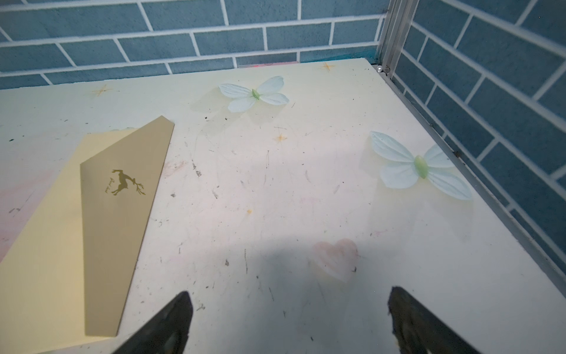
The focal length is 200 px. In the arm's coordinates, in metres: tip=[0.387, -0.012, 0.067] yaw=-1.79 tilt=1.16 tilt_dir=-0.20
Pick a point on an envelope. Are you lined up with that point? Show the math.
Envelope: at (67, 266)
Going straight down, the gripper lands at: (288, 319)
Offset right in the image ~ -0.181 m
Offset up in the image ~ 0.037 m
Image right, in the arm's axes = (cos(yaw), sin(yaw)) = (cos(-1.79), sin(-1.79)) = (-0.217, -0.976)
Image up, in the arm's axes = (-sin(yaw), cos(yaw)) = (0.976, -0.217)
Move = offset right * image right + offset up * image up = -0.181 * (-0.217, -0.976) + 0.037 * (0.976, -0.217) = (0.075, 0.169) m
Goal = tip + move = (0.387, -0.012) + (0.075, 0.169) = (0.462, 0.157) m
Distance to move = sqrt(0.075**2 + 0.169**2) = 0.185 m
Lined up (within 0.02 m)? 0.185 >= 0.02, so no
